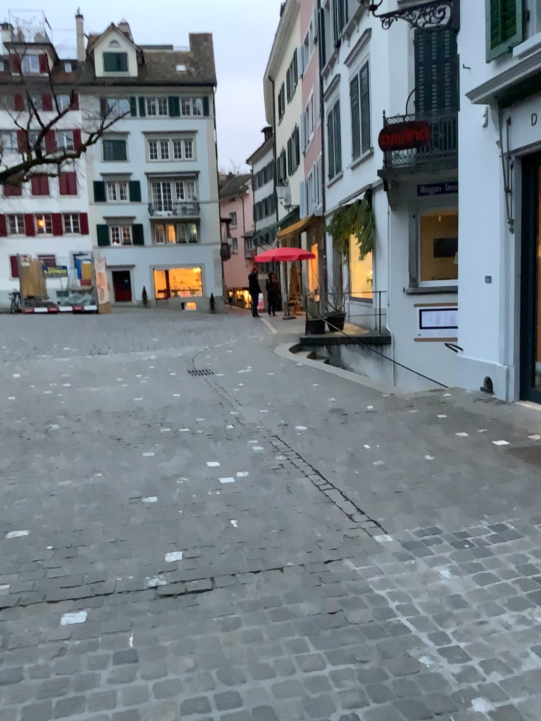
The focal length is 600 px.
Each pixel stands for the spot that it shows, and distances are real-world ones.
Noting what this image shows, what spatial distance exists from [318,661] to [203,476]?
2.17m

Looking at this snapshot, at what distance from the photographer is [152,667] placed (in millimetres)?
2064

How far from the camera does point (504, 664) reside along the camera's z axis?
2.05m

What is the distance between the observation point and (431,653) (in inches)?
83.6

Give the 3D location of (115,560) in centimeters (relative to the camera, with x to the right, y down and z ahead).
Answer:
(-74, 100, 288)

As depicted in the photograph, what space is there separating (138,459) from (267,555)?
1886 mm

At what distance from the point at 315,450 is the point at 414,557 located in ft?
6.09

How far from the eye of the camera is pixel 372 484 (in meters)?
3.90

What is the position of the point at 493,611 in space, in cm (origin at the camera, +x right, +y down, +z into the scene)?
(89, 102, 237)

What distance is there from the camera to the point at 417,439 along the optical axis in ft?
15.8

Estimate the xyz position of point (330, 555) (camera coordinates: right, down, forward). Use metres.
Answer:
(0.30, 0.99, 2.92)

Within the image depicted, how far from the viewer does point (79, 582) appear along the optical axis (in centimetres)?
266

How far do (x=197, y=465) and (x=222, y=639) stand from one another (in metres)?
2.21

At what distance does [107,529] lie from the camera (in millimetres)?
3254

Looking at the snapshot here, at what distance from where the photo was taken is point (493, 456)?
427 cm

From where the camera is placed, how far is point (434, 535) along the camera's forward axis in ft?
10.2

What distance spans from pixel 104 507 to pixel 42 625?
1.28 meters
